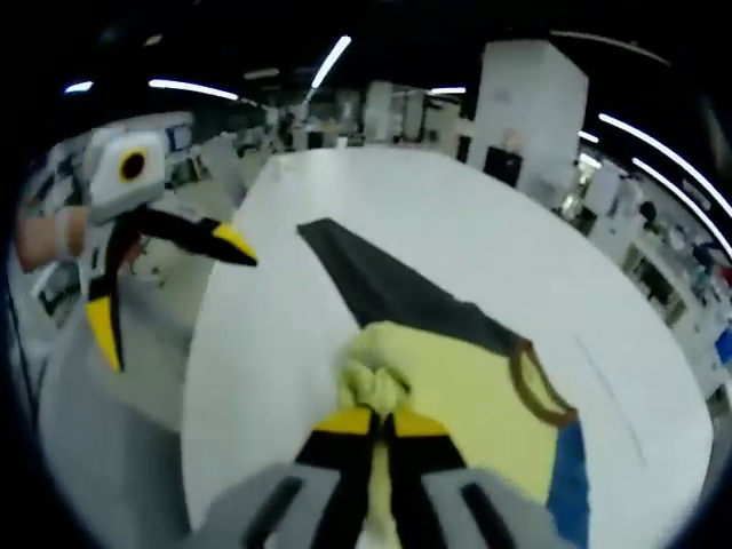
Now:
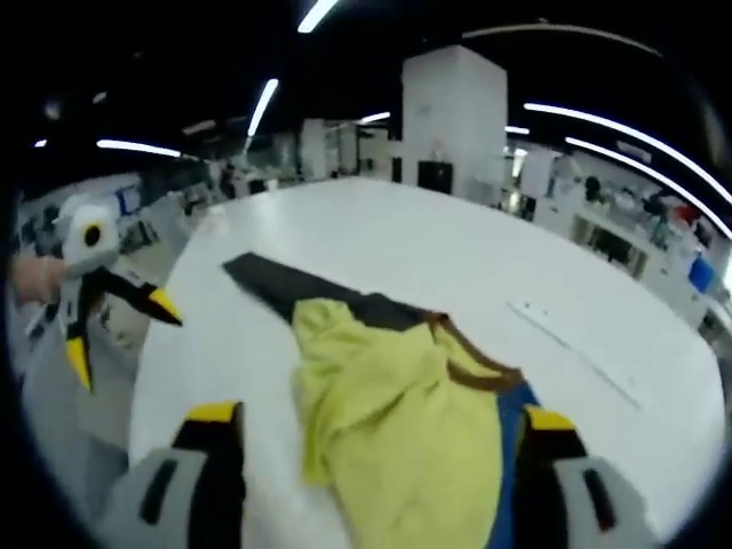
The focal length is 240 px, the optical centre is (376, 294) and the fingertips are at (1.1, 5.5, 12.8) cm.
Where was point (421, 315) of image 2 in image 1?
[511, 339]
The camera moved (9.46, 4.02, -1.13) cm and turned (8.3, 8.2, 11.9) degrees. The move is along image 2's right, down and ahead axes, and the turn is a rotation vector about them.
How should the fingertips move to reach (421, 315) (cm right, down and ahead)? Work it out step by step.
Same point in image 1: (511, 339)
Lens distortion: too large to triangulate
Estimated depth ≈ 31.8 cm
Right of the camera = (x - centre x) * depth / focal length = (421 - 376) * 31.8 / 240 = 6.0 cm
Down from the camera = (y - centre y) * depth / focal length = (315 - 294) * 31.8 / 240 = 2.8 cm
From the fingertips = (right, down, depth) - fingertips = (6.0, 2.8, 31.8) - (1.1, 5.5, 12.8) = (4.9, -2.7, 19.0) cm
Is that point where the fingertips would close? no
